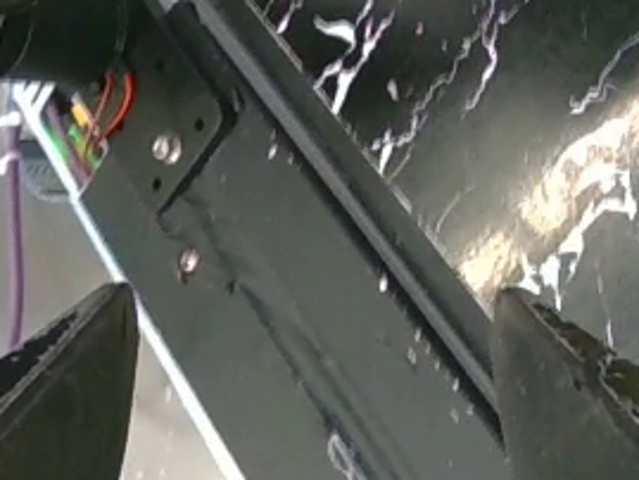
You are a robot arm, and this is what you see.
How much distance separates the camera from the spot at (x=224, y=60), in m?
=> It's roughly 0.425 meters from the lens.
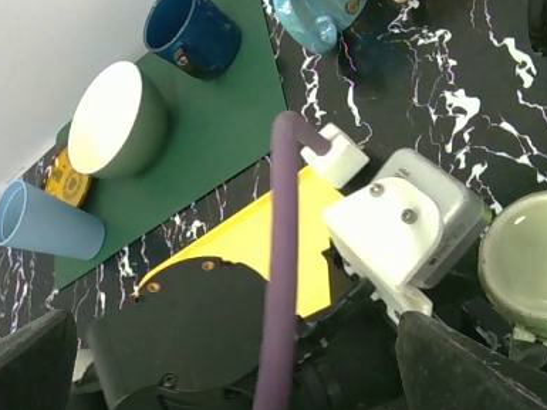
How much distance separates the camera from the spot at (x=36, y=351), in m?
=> It's roughly 0.115 meters from the lens.
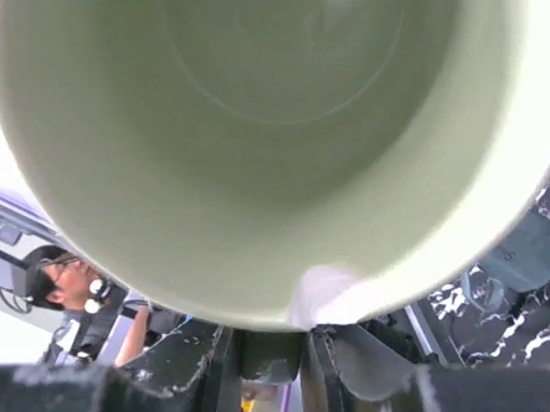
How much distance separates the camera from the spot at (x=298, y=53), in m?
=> It's roughly 0.145 meters from the lens.
